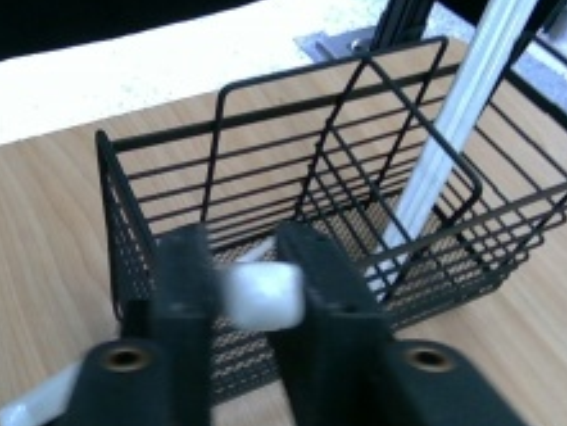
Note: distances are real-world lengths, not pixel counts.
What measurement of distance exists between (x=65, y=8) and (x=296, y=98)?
33.42 inches

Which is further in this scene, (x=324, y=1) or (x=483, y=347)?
(x=324, y=1)

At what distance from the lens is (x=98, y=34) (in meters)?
1.186

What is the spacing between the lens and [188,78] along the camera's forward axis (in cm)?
139.1

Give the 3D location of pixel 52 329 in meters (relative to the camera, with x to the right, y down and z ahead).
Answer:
(-0.128, 0.065, 0.291)

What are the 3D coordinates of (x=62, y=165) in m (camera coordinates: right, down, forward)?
(-0.152, -0.033, 0.368)

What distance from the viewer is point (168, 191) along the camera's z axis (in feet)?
1.149

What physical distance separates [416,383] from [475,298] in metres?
0.300

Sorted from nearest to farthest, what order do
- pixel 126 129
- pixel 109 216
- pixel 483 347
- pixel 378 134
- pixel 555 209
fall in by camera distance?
pixel 109 216
pixel 555 209
pixel 483 347
pixel 126 129
pixel 378 134

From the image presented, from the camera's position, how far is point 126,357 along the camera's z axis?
0.227 feet

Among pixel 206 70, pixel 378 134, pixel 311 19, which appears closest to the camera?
pixel 378 134

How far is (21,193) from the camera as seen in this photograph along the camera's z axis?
347mm

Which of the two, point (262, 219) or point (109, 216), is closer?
point (109, 216)

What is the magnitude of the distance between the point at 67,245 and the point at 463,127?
228 millimetres

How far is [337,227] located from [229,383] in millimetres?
130

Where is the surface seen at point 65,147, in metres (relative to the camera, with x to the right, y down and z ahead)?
(-0.155, -0.047, 0.380)

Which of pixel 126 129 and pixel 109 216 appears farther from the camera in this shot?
pixel 126 129

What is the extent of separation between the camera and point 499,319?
35.0 cm

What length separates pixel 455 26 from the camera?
66.40 inches

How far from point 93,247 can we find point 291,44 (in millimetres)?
1323

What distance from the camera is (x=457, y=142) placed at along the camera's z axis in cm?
28.0

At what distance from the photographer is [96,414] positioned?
58mm

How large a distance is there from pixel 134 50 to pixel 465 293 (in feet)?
4.153
